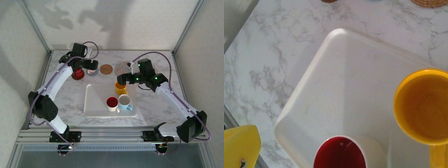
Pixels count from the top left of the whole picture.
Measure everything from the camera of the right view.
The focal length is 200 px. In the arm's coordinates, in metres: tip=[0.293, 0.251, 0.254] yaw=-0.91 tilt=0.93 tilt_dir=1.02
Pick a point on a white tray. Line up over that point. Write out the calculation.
White tray: pixel (347, 88)
Where the gripper would land: (415, 142)
Error right in the image ≈ -0.135 m
Error up in the image ≈ 0.097 m
Image right, in the arm's axes = (cos(yaw), sin(yaw)) = (cos(-0.91), sin(-0.91)) = (0.614, -0.790)
Image up, in the arm's axes = (-sin(yaw), cos(yaw)) = (0.790, 0.614)
Move = error right × image right + error up × image up = -0.135 × (0.614, -0.790) + 0.097 × (0.790, 0.614) = (-0.006, 0.166) m
Target = tip + move = (0.293, 0.251) + (-0.006, 0.166) = (0.287, 0.417) m
Length of the move = √((-0.006)² + 0.166²) = 0.166 m
Lined up already (within 0.02 m)? 0.166 ≥ 0.02, so no
